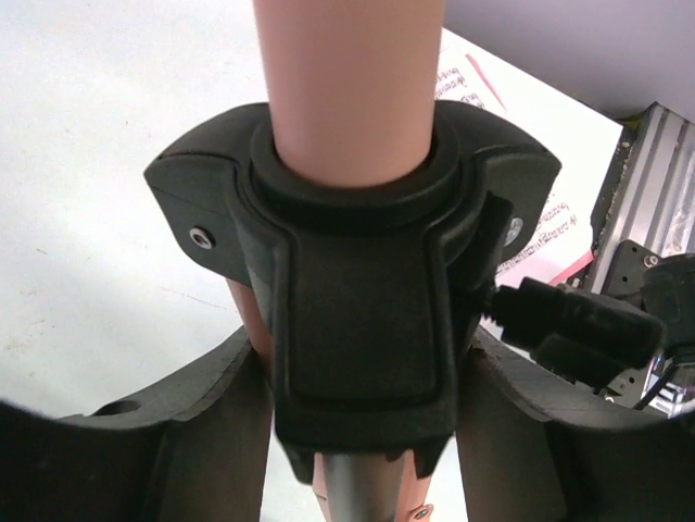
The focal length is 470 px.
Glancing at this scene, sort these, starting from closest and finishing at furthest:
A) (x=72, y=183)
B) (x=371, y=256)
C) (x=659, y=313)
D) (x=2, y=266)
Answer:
(x=371, y=256), (x=659, y=313), (x=2, y=266), (x=72, y=183)

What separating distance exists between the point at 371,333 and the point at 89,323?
0.427m

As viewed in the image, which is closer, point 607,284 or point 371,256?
point 371,256

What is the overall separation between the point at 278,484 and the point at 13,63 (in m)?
0.496

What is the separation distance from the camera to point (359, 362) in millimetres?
72

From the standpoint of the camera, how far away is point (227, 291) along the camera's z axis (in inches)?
17.72

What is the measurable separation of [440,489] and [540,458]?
39.3 centimetres

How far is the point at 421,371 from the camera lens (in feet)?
0.233

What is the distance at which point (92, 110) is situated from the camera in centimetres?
49.1

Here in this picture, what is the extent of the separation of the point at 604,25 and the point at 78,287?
63.9 cm

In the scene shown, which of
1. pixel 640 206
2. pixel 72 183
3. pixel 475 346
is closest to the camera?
pixel 475 346

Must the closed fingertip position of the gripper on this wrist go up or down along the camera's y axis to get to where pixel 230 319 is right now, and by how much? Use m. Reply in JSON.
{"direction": "down", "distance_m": 0.035}

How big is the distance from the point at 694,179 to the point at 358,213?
0.649m

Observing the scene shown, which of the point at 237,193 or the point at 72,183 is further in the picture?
the point at 72,183

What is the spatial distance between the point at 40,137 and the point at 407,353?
529mm

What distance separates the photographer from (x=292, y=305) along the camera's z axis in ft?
0.248

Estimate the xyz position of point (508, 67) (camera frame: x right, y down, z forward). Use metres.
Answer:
(0.202, -0.242, 0.573)

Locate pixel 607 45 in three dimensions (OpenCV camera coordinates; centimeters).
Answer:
(32.1, -26.6, 55.6)

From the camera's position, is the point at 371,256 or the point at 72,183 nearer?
the point at 371,256

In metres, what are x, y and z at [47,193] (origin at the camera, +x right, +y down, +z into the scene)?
(-0.287, -0.065, 0.460)

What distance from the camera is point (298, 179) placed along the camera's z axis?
7.9cm

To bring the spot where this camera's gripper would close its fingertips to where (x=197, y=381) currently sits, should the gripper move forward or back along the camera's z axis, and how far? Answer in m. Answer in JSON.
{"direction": "back", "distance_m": 0.058}

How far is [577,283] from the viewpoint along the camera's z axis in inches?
19.74

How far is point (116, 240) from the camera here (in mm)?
453

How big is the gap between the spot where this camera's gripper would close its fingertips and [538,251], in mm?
403

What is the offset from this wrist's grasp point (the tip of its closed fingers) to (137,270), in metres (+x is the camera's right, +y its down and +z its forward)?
(-0.203, -0.011, 0.297)

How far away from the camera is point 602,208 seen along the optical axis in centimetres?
53.3
